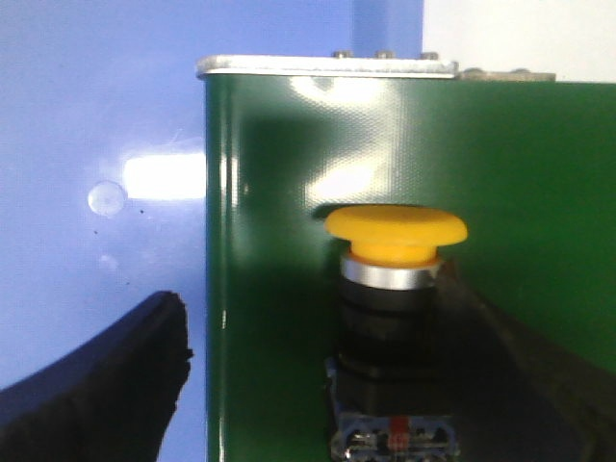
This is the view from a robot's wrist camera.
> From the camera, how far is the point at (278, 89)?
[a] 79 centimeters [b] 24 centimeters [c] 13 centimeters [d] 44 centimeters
c
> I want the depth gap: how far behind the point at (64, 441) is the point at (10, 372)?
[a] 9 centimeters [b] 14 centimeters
b
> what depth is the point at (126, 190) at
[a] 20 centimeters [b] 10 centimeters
a
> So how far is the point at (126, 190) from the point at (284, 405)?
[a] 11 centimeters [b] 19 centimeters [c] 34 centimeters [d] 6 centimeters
a
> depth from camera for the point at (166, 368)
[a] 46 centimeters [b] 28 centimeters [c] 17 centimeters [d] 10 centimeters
d
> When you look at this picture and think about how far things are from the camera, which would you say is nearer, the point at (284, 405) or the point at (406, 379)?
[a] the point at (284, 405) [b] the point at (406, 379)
b
